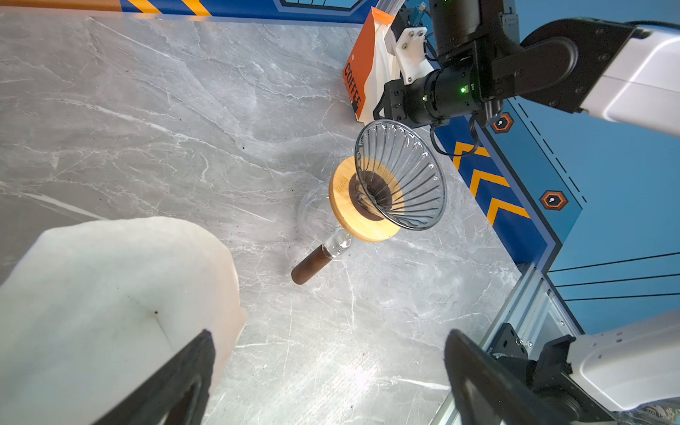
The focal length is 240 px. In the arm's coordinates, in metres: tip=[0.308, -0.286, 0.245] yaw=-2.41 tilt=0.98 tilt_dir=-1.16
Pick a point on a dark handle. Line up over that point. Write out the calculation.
Dark handle: pixel (317, 259)
Spot straight below the gripper: (245, 335)
Gap right in the image: about 0.056 m
Gap up in the image: about 0.073 m
Image right, in the arm's axes = (cos(yaw), sin(yaw)) = (cos(-2.41), sin(-2.41)) = (-0.744, -0.668)
Image up, in the arm's axes = (-sin(yaw), cos(yaw)) = (0.668, -0.744)
Move = gap right * image right + gap up * image up = 0.056 * (-0.744, -0.668) + 0.073 * (0.668, -0.744) = (0.007, -0.092) m
Goal = tip + move = (0.308, -0.286) + (0.007, -0.092) = (0.315, -0.378) m
Length of the move = sqrt(0.007^2 + (-0.092)^2) = 0.092 m
Lined up before the move (within 0.02 m)? 0.092 >= 0.02, so no
